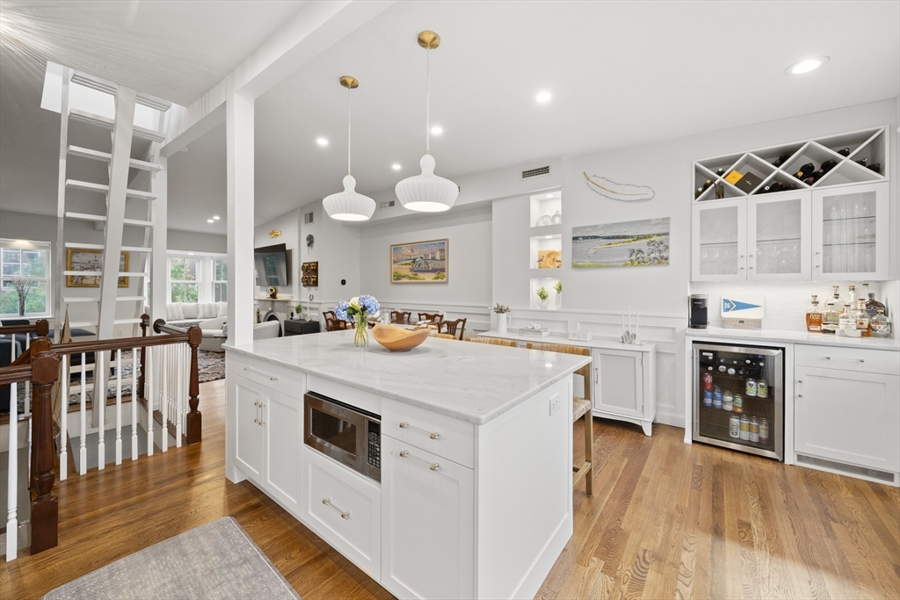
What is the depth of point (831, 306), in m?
2.56
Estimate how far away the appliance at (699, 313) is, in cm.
304.5
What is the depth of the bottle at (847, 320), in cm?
253.7
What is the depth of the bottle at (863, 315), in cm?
246.2
